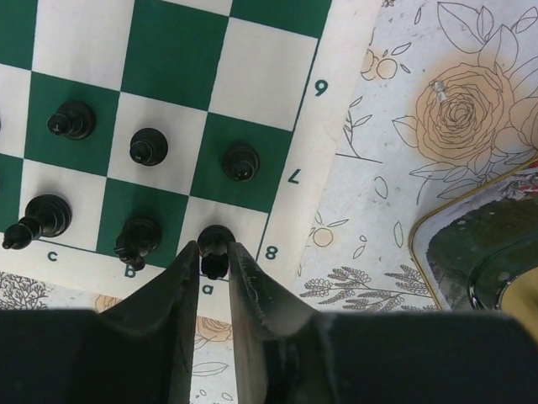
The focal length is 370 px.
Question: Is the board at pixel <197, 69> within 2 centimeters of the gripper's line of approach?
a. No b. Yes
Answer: a

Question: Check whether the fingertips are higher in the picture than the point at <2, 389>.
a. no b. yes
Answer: b

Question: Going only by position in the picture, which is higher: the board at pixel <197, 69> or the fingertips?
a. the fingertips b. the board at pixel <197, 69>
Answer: b

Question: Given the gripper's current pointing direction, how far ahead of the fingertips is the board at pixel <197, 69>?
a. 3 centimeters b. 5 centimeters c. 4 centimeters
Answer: b

